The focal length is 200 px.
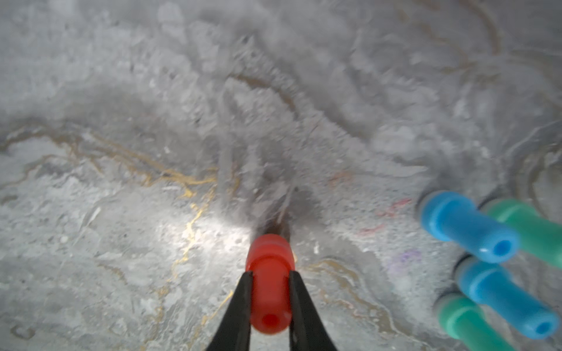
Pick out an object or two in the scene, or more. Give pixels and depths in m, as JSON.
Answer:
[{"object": "red stamp", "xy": [269, 292], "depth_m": 0.081}]

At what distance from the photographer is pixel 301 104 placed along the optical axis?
102 mm

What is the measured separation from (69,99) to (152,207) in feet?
0.21

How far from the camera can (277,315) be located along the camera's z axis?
0.08 metres

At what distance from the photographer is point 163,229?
0.380ft

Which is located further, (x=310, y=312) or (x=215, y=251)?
(x=215, y=251)

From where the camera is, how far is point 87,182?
0.11 meters

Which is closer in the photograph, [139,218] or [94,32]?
[94,32]

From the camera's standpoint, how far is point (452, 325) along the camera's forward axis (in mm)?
126

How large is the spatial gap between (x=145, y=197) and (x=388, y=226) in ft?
0.47

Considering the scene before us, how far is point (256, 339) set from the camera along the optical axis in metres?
0.14

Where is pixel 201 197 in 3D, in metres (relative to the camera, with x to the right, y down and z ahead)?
(-0.040, 0.014, 0.112)

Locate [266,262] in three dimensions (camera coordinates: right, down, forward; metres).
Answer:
(-0.003, 0.040, 0.094)

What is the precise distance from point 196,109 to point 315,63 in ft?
0.21

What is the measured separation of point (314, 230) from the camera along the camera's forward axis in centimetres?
12.0

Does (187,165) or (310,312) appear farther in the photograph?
(187,165)

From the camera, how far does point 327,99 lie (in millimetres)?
102

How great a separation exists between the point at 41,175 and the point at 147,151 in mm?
59
